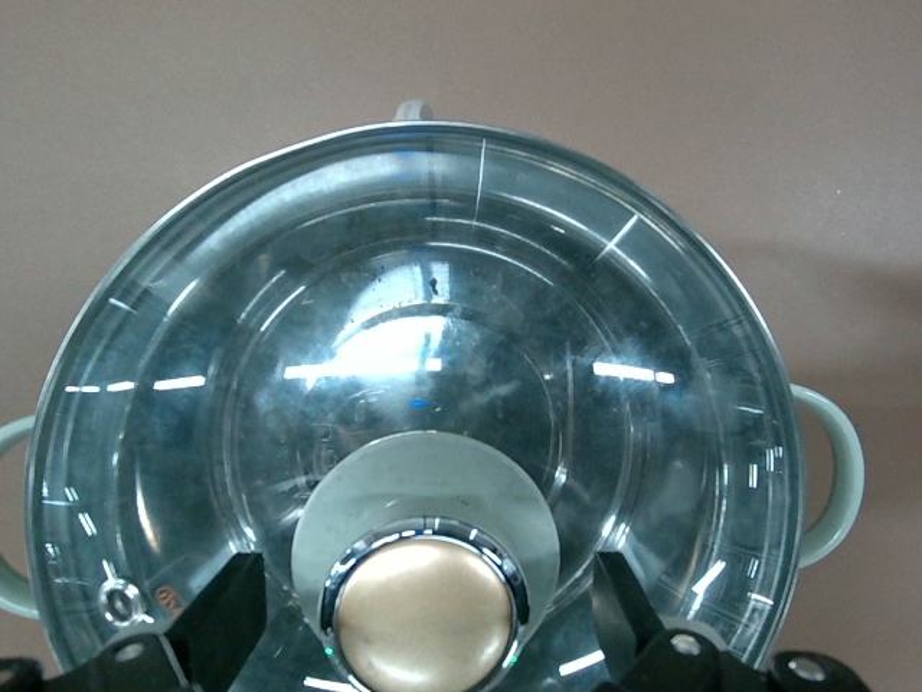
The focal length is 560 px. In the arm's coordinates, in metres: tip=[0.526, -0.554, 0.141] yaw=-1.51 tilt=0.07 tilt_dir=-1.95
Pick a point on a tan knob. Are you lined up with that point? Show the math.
Tan knob: pixel (424, 613)
Spot straight below the gripper: (430, 563)
Gap right in the image ≈ -0.001 m
Gap up in the image ≈ 0.011 m, ignoring height (the point only appears below the landing spot because of the viewpoint)
Image right, in the arm's axes = (cos(yaw), sin(yaw)) = (cos(-1.51), sin(-1.51)) = (0.061, -0.998)
Image up, in the arm's axes = (-sin(yaw), cos(yaw)) = (0.998, 0.061)
Move = gap right × image right + gap up × image up = -0.001 × (0.061, -0.998) + 0.011 × (0.998, 0.061) = (0.011, 0.002) m
Goal = tip + move = (0.526, -0.554) + (0.011, 0.002) = (0.537, -0.552) m
Distance to move = √(0.011² + 0.002²) = 0.011 m
Lined up (within 0.02 m)? 0.011 < 0.02, so yes
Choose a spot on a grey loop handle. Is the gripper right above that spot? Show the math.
Grey loop handle: pixel (10, 438)
Spot straight below the gripper: (430, 563)
Gap right in the image ≈ -0.135 m
Gap up in the image ≈ 0.034 m
Image right, in the arm's axes = (cos(yaw), sin(yaw)) = (cos(-1.51), sin(-1.51)) = (0.061, -0.998)
Image up, in the arm's axes = (-sin(yaw), cos(yaw)) = (0.998, 0.061)
Move = gap right × image right + gap up × image up = -0.135 × (0.061, -0.998) + 0.034 × (0.998, 0.061) = (0.026, 0.137) m
Goal = tip + move = (0.526, -0.554) + (0.026, 0.137) = (0.552, -0.417) m
Distance to move = √(0.026² + 0.137²) = 0.139 m
Lined up (within 0.02 m)? 0.139 ≥ 0.02, so no
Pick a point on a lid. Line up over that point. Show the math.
Lid: pixel (379, 281)
Spot straight below the gripper: (430, 563)
Gap right in the image ≈ -0.016 m
Gap up in the image ≈ 0.083 m
Image right, in the arm's axes = (cos(yaw), sin(yaw)) = (cos(-1.51), sin(-1.51)) = (0.061, -0.998)
Image up, in the arm's axes = (-sin(yaw), cos(yaw)) = (0.998, 0.061)
Move = gap right × image right + gap up × image up = -0.016 × (0.061, -0.998) + 0.083 × (0.998, 0.061) = (0.082, 0.021) m
Goal = tip + move = (0.526, -0.554) + (0.082, 0.021) = (0.608, -0.533) m
Distance to move = √(0.082² + 0.021²) = 0.085 m
Lined up already (within 0.02 m)? 0.085 ≥ 0.02, so no
